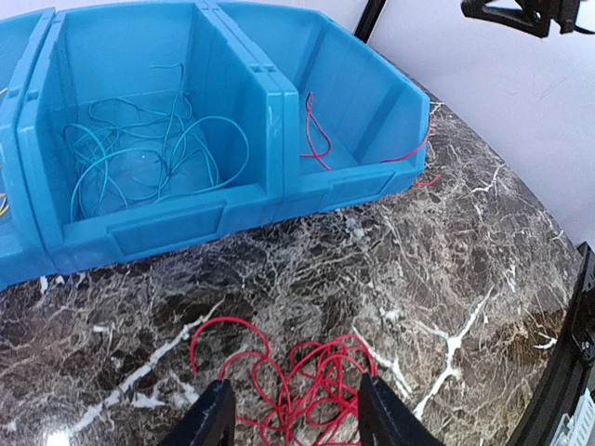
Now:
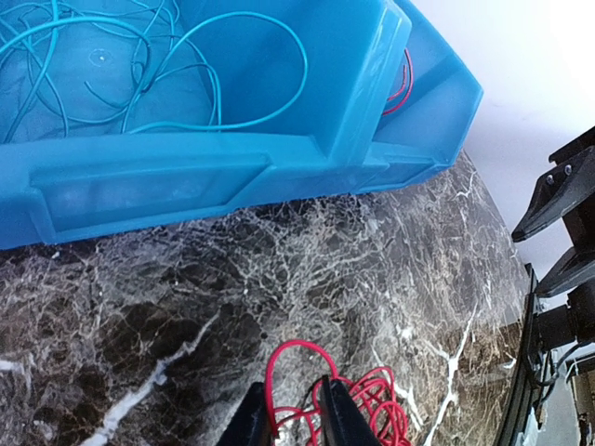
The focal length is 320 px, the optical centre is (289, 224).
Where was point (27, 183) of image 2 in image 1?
[105, 232]
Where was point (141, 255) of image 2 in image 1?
[176, 268]
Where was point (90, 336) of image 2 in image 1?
[146, 313]
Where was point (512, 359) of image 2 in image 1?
[550, 339]
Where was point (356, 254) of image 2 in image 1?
[339, 256]
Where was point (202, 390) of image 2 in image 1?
[210, 344]
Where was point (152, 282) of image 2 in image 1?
[183, 283]
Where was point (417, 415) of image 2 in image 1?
[405, 383]
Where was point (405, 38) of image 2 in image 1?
[295, 103]
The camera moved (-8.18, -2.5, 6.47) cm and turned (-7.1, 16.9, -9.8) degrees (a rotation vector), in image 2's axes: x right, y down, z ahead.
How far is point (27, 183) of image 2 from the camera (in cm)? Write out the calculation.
Same point in image 1: (105, 232)
Lens distortion: too large to triangulate
Depth by eye ≈ 5.5 cm
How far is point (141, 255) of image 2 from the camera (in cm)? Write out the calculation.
Same point in image 1: (176, 268)
Lens distortion: too large to triangulate
Depth by eye ≈ 12.0 cm
